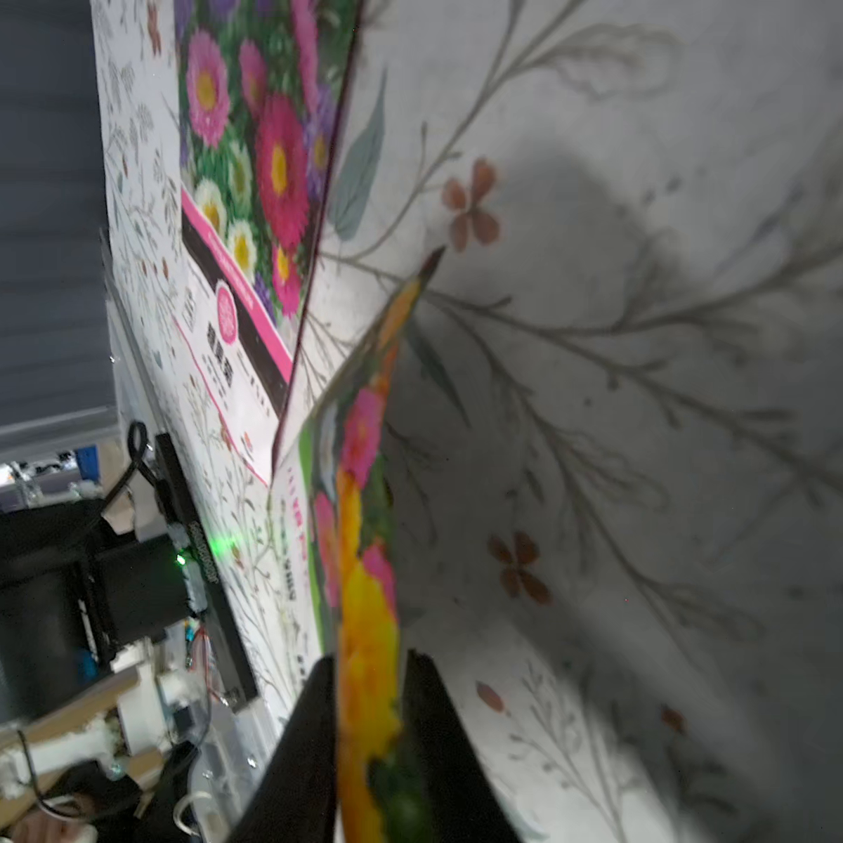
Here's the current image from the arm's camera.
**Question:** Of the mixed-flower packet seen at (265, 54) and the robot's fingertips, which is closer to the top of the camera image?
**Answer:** the mixed-flower packet seen at (265, 54)

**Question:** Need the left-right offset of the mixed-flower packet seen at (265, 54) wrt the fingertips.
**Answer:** 3.0 cm left

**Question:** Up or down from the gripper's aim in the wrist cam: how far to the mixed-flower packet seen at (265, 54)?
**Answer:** 11.1 cm up

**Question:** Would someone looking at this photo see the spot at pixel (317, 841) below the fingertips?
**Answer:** yes

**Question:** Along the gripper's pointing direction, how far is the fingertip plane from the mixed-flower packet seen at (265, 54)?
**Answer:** 8.4 cm

